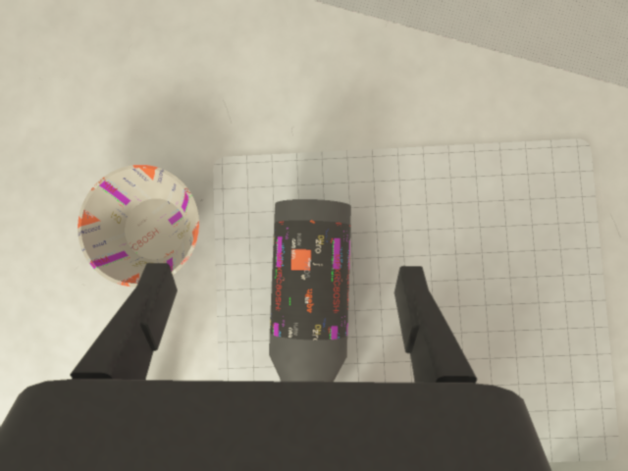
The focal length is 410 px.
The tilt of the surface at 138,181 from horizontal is 58 deg.
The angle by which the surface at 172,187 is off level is 59 deg.
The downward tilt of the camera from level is 86 deg.
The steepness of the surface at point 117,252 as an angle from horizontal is 56 deg.
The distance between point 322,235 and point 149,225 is 154mm.
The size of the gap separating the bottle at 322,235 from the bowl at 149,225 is 56mm.
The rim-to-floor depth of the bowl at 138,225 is 30mm.
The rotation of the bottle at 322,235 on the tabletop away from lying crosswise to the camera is 88 deg.
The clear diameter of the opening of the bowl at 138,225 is 88mm.
